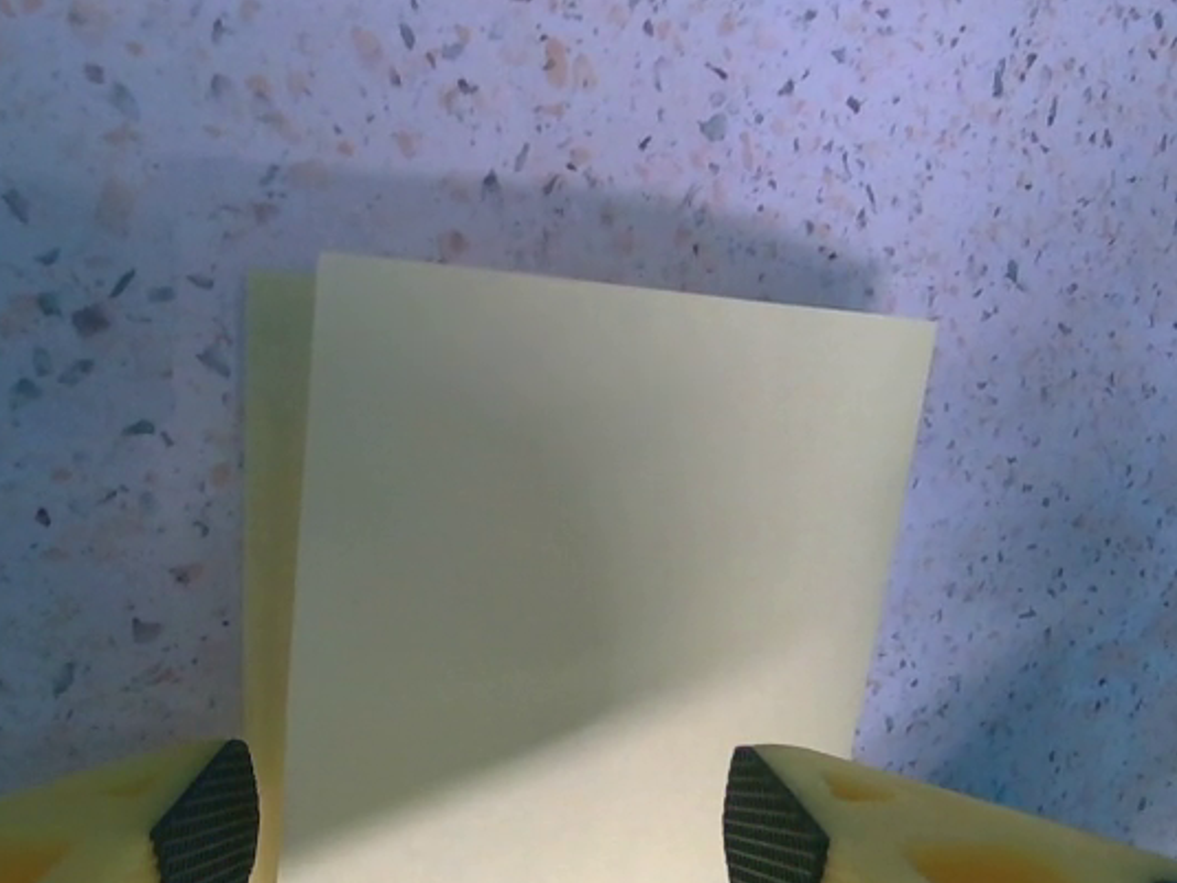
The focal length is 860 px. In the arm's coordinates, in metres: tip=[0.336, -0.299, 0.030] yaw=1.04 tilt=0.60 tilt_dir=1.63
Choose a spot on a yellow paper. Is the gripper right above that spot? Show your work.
Yellow paper: pixel (601, 509)
Where the gripper would land: (429, 730)
Error right in the picture ≈ 0.024 m
Error up in the picture ≈ 0.026 m
Picture right, in the arm's axes = (cos(yaw), sin(yaw)) = (cos(1.04), sin(1.04)) = (0.506, 0.862)
Picture up, in the arm's axes = (-sin(yaw), cos(yaw)) = (-0.862, 0.506)
Move = error right × picture right + error up × picture up = 0.024 × (0.506, 0.862) + 0.026 × (-0.862, 0.506) = (-0.010, 0.034) m
Goal = tip + move = (0.336, -0.299) + (-0.010, 0.034) = (0.326, -0.265) m
Distance to move = √((-0.010)² + 0.034²) = 0.035 m
Lined up (within 0.02 m)? 0.035 ≥ 0.02, so no
